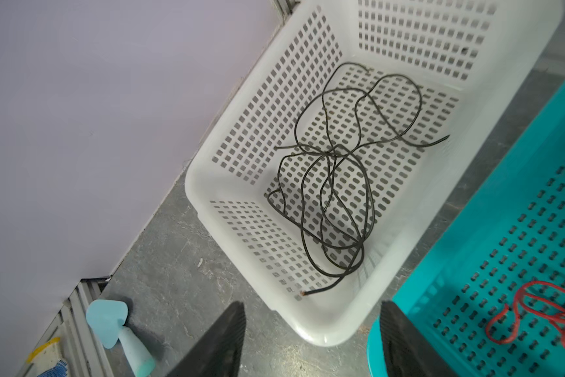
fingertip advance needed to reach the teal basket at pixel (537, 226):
11.6 centimetres
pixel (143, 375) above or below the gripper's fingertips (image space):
below
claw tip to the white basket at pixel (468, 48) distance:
31.2 centimetres
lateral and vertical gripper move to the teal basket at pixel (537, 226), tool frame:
22.9 centimetres right / 4.4 centimetres down
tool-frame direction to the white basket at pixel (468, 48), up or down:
up
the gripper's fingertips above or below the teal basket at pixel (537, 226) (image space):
below
